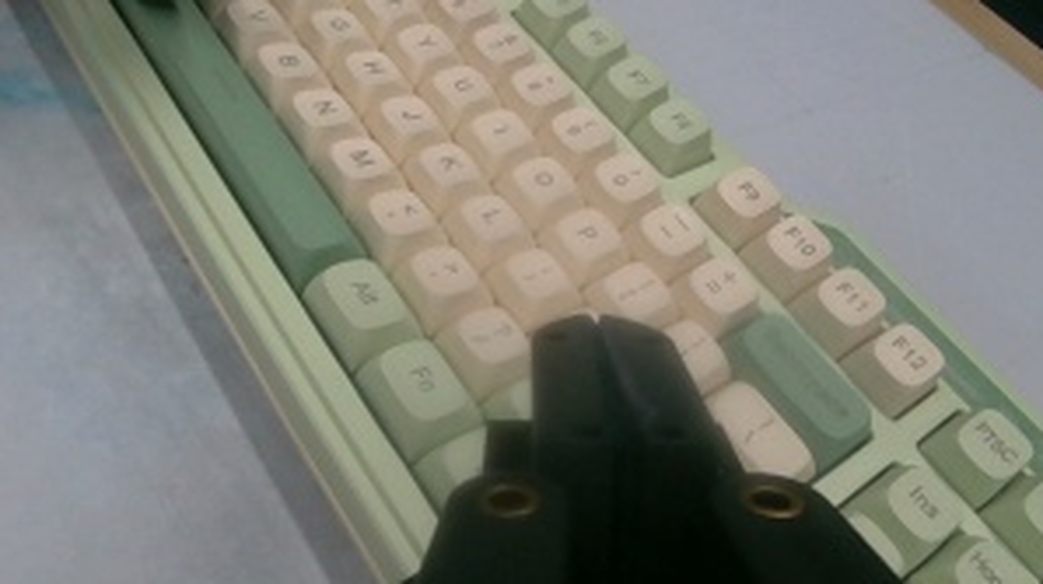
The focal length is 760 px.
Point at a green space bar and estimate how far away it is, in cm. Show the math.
Position in the image: (285, 201)
Opposite edges: (196, 128), (256, 91)
Apparent size = √((256 - 196)² + (128 - 91)²) = 70 px
True size ≈ 1.7 cm
Depth = focal length · true size / apparent size = 760 · 1.7 / 70 = 18.5 cm
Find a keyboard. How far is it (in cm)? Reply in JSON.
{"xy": [439, 176], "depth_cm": 18.3}
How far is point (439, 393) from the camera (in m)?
0.15
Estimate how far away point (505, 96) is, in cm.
20.7
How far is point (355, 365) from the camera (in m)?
0.16
